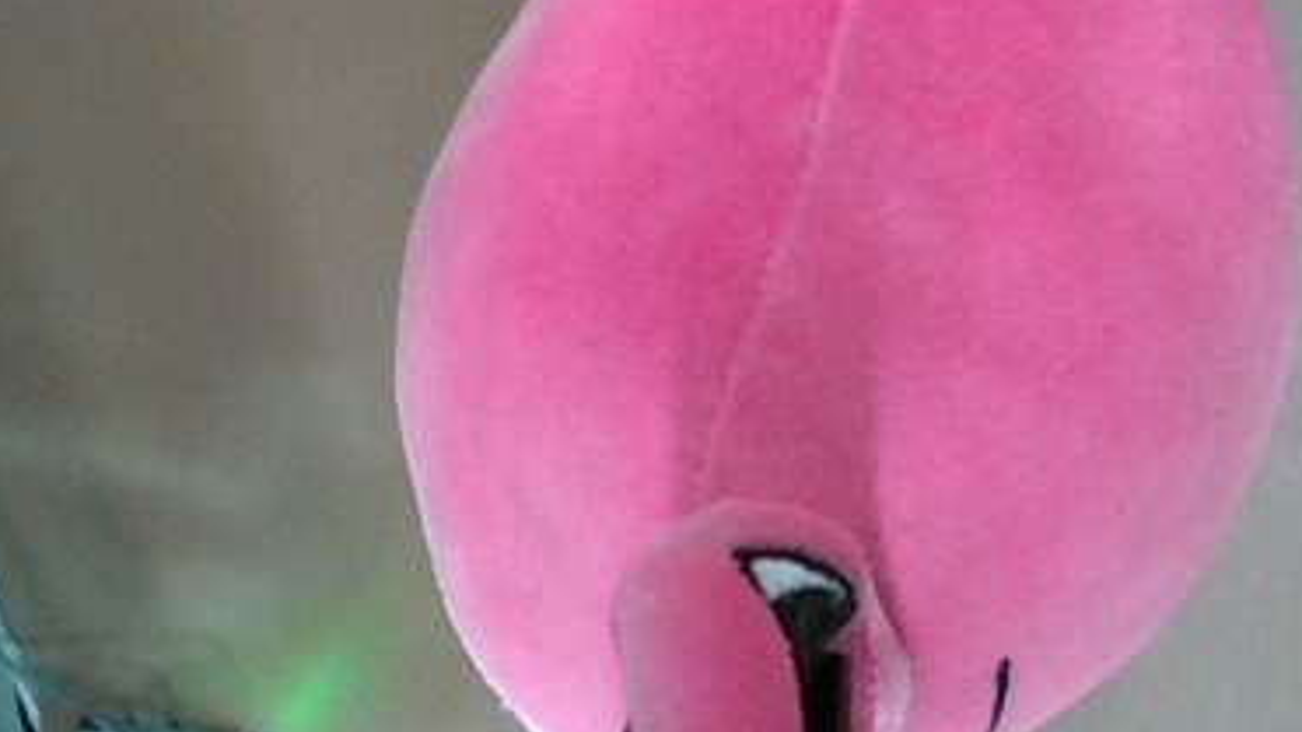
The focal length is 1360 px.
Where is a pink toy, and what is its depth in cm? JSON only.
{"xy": [859, 229], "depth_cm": 16.2}
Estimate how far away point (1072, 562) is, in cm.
17.1
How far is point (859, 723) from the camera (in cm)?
14.8
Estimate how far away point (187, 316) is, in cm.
70.8
